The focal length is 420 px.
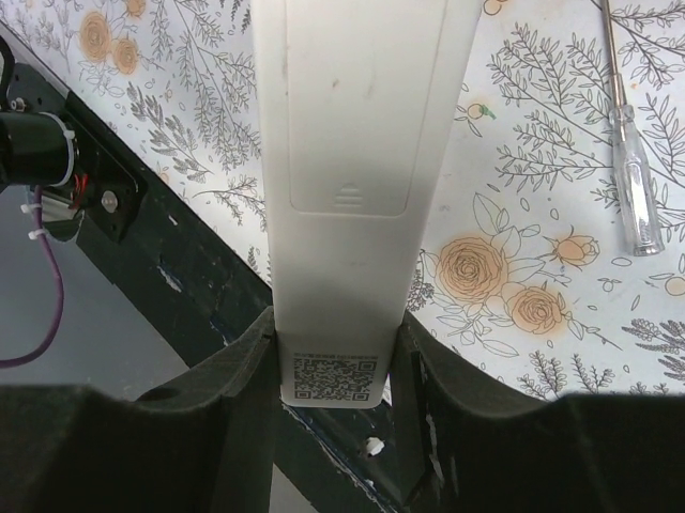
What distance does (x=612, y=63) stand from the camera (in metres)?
0.196

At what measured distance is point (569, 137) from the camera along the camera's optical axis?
8.24 inches

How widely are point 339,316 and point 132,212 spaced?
0.318 m

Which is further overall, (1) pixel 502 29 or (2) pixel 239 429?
(1) pixel 502 29

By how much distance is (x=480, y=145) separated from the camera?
9.03 inches

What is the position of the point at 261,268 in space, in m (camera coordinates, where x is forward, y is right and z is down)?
(0.314, -0.060, 0.006)

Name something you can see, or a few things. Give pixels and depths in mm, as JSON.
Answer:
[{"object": "thin grey pen-like stick", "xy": [633, 160], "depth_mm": 199}, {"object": "white remote control", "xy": [348, 160], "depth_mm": 84}]

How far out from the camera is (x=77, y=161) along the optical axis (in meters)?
0.376

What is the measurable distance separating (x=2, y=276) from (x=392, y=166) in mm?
591

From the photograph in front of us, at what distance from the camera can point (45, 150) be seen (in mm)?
349

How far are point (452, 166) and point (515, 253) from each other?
6.0cm

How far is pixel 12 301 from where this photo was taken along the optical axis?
50.1cm

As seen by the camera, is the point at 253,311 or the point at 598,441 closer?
the point at 598,441

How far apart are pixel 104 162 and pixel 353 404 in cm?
33.9

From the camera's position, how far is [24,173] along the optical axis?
343 mm

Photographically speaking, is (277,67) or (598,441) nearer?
(598,441)

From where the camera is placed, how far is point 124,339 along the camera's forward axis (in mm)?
410

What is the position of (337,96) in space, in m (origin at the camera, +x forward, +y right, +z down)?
(0.076, -0.001, -0.030)
